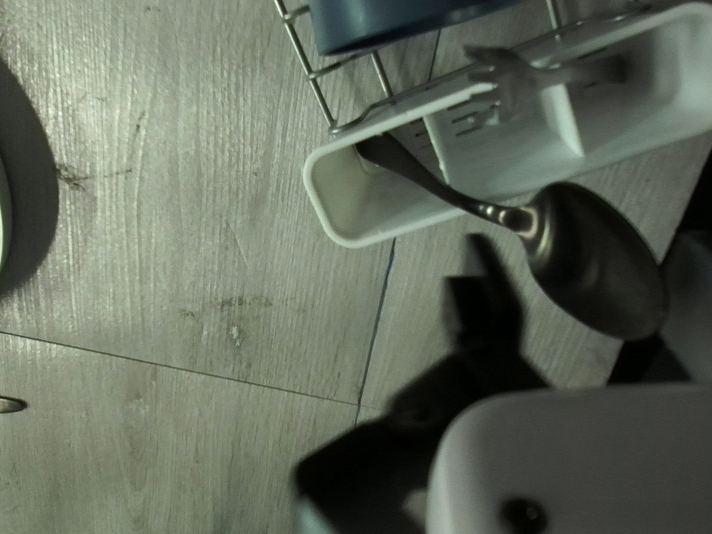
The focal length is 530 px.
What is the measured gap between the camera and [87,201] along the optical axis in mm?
340

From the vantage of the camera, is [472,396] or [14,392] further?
[14,392]

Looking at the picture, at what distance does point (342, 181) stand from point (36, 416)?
0.347 metres

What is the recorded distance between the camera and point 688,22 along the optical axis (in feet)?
0.585

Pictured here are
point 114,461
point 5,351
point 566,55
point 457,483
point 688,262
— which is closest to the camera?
point 457,483

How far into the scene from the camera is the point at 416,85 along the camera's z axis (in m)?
0.284

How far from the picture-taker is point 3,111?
0.321 meters

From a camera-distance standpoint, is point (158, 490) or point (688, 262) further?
point (158, 490)

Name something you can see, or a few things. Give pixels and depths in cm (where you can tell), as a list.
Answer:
- fork [519, 79]
- spoon [598, 262]: 14.2 cm

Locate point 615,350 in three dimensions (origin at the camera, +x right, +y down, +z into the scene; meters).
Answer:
(0.168, 0.054, 0.341)

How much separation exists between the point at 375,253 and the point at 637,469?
26.6 cm

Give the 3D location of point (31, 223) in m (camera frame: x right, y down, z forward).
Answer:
(-0.211, -0.029, 0.352)

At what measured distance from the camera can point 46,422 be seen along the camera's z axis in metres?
0.430

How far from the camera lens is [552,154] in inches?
8.36

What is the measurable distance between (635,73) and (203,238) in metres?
0.255

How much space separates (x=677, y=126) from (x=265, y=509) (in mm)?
409

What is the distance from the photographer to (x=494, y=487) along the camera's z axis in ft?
0.232

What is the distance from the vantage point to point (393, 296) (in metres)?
0.344
